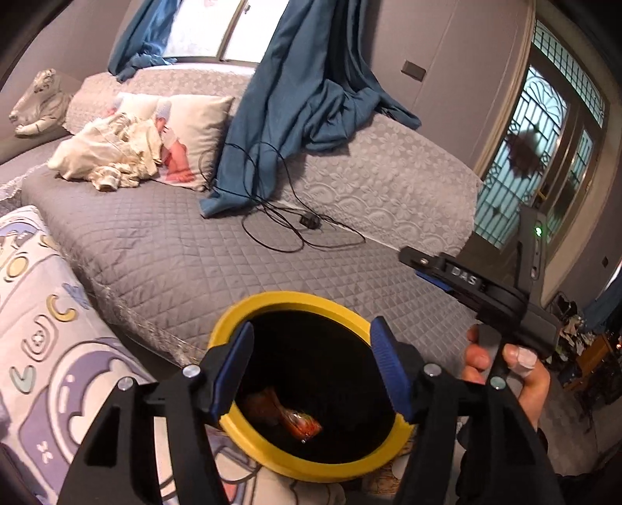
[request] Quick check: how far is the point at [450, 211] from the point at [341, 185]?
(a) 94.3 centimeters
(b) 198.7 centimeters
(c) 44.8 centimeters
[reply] (c) 44.8 centimeters
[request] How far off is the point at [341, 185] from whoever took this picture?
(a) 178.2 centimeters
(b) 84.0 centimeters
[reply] (b) 84.0 centimeters
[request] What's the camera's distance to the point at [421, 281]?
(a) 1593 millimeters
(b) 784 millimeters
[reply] (b) 784 millimeters
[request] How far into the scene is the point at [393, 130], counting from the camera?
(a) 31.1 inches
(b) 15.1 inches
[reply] (a) 31.1 inches
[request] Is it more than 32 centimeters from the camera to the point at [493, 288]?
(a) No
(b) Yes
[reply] (a) No
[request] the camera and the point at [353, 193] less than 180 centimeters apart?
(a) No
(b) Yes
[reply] (b) Yes
